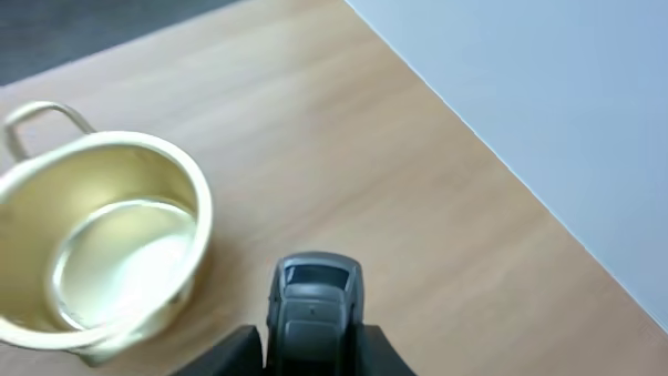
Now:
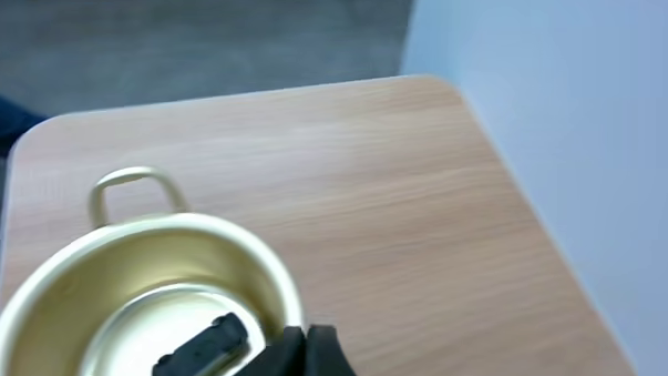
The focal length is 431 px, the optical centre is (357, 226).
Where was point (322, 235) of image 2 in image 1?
[234, 137]
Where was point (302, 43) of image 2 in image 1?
[216, 4]
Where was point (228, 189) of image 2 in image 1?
[142, 122]
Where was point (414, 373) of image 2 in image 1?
[334, 221]
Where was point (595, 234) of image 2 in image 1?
[459, 65]
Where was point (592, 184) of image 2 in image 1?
[444, 21]
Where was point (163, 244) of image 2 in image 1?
[84, 167]
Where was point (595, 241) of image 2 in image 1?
[461, 71]
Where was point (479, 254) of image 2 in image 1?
[375, 117]
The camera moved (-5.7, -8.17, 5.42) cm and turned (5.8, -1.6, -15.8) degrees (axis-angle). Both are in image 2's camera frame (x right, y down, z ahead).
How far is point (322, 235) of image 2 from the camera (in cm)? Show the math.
In image 1: (234, 137)
Lens distortion: small
With the camera's turn undone = (234, 137) rotated by (-5.8, 1.6, 15.8) degrees = (271, 154)
Shift in y = 154 - 235 = -81 px
Pixels from centre = 154 - 226 = -72 px
Depth = (focal length * move down - pixels from centre * move ahead) / shift = (431 * (-8.17) - (-72) * 5.42) / (-81) = (-3521.27 - (-390.24)) / (-81) = -3131.03 / (-81) = 38.7 cm
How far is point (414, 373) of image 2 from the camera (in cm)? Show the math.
In image 1: (334, 221)
Lens distortion: small
With the camera's turn undone = (334, 221) rotated by (-5.8, 1.6, 15.8) degrees = (342, 260)
Shift in y = 260 - 373 = -113 px
Pixels from centre = 260 - 226 = 34 px
Depth = (focal length * move down - pixels from centre * move ahead) / shift = (431 * (-8.17) - 34 * 5.42) / (-113) = (-3521.27 - 184.28) / (-113) = -3705.55 / (-113) = 32.8 cm
